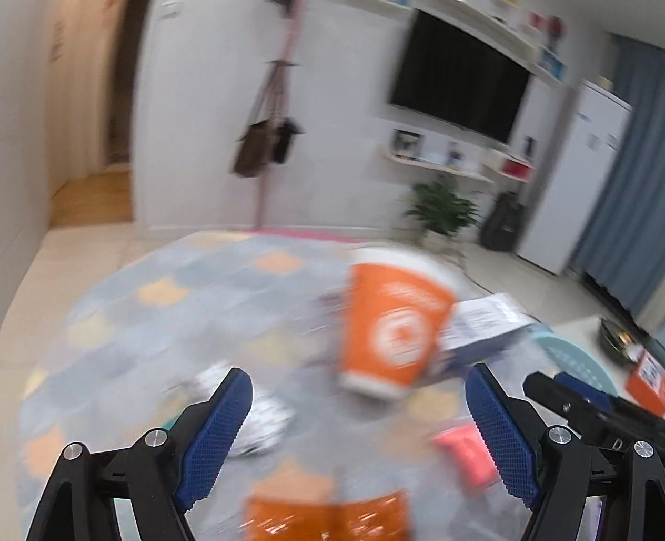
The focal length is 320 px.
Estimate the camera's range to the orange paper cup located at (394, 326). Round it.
9 inches.
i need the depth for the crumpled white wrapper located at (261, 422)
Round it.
9 inches.
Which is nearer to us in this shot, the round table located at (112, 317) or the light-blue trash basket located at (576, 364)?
The round table.
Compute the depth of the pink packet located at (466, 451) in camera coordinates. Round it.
8 inches.
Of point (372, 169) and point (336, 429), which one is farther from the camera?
Point (372, 169).
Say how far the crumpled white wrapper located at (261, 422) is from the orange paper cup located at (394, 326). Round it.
5 inches.
